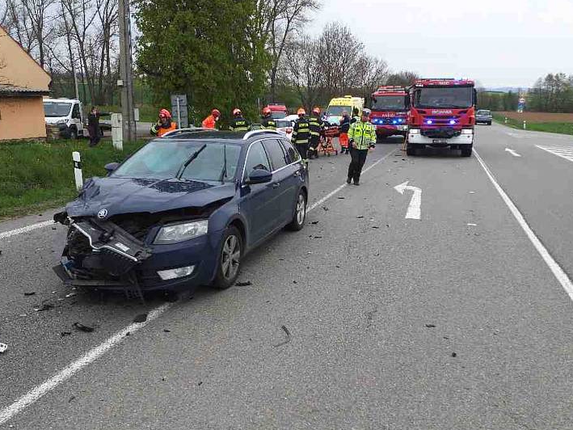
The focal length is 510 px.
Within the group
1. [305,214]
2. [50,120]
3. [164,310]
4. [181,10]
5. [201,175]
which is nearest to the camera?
[164,310]

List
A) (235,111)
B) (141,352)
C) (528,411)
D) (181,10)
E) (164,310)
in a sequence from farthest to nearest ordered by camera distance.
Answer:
(181,10), (235,111), (164,310), (141,352), (528,411)

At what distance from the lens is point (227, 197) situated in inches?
215

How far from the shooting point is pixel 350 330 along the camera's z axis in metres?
4.53

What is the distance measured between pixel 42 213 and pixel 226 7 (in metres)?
12.0

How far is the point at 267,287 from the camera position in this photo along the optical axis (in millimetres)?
5610

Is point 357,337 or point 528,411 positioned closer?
point 528,411

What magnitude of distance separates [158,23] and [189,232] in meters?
15.7

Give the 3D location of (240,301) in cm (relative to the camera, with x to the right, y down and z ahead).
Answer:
(-47, 88, 515)

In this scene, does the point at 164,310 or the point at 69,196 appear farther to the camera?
the point at 69,196

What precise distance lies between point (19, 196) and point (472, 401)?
420 inches

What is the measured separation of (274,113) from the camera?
39844mm

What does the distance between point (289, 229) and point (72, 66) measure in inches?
2160

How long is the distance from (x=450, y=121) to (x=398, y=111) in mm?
8305

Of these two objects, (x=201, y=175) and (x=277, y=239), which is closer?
(x=201, y=175)

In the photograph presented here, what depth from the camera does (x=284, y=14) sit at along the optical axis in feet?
180

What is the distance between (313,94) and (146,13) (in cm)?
4249

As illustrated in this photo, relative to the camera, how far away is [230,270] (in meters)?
5.54

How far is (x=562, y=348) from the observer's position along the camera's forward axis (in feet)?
13.9

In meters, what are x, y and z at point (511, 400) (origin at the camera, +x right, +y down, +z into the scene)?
(1.53, 1.27, 3.46)

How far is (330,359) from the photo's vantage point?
157 inches

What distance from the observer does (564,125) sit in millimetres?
60072

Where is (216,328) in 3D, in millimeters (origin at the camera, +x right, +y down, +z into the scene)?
(-626, 1011, 4507)
